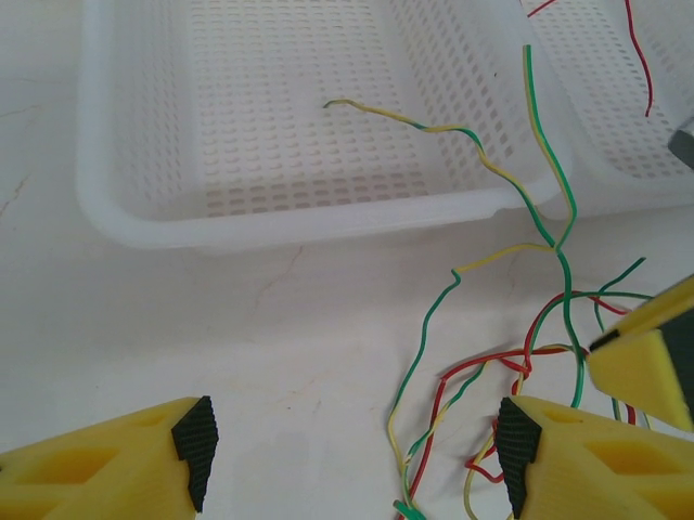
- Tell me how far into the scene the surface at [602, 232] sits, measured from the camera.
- approx. 354 millimeters
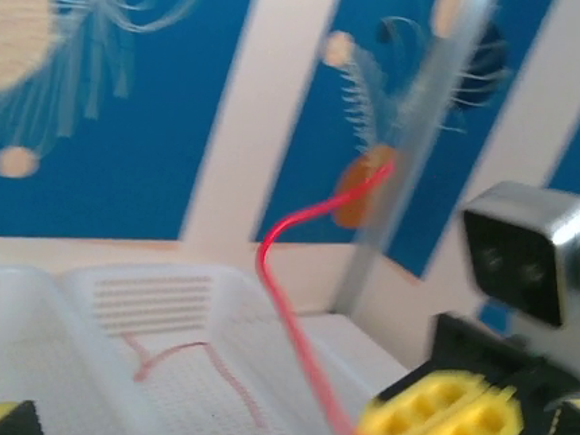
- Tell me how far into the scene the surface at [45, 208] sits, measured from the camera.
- approx. 588 millimeters
